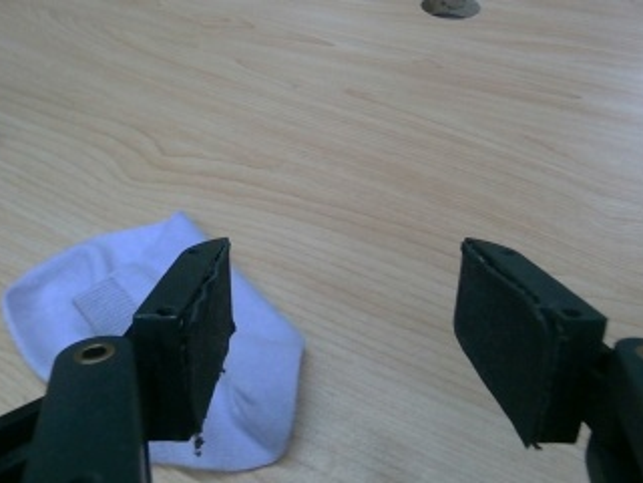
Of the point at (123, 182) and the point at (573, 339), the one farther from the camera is the point at (123, 182).
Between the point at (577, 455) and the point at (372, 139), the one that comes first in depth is the point at (577, 455).
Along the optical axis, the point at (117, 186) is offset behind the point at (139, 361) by 16.5 centimeters.
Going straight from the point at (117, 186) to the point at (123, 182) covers 0.4 centimeters.
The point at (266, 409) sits 14.2 centimeters from the camera.
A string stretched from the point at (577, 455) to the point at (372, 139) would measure 17.9 centimeters.
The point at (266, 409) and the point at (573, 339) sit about 10.1 centimeters from each other.
